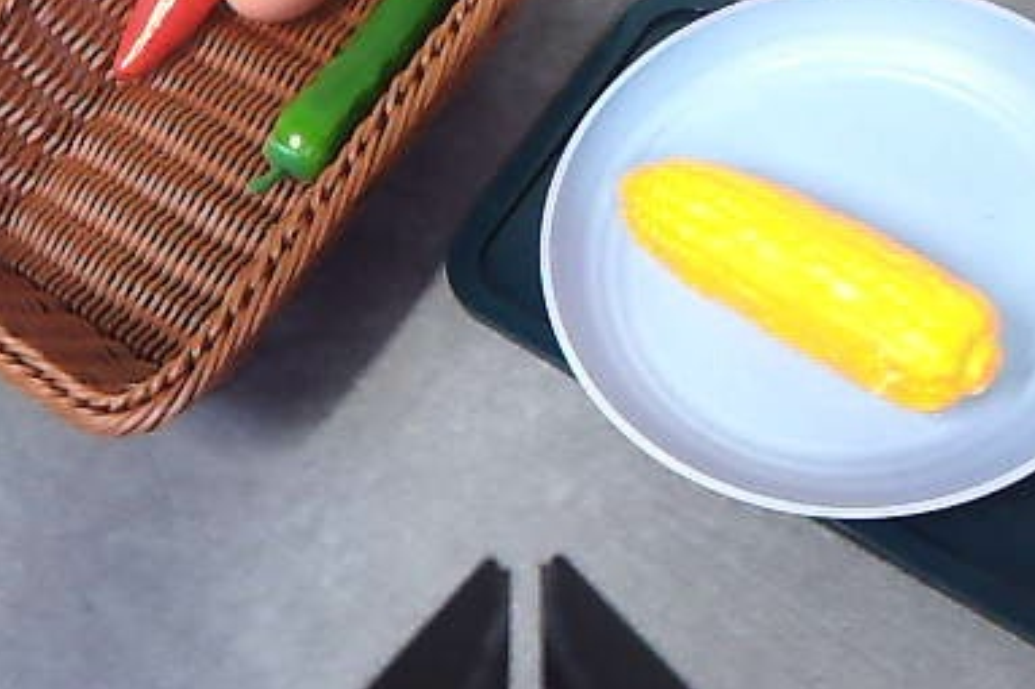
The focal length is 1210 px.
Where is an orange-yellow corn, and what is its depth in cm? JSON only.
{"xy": [806, 271], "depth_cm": 37.6}
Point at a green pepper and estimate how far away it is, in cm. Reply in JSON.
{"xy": [339, 95], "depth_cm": 45.6}
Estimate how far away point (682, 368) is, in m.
0.416
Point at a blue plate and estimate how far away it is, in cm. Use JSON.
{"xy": [920, 109], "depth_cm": 43.6}
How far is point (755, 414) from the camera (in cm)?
40.4
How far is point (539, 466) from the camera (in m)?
0.421
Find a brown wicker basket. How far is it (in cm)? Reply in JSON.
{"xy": [55, 212], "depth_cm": 50.7}
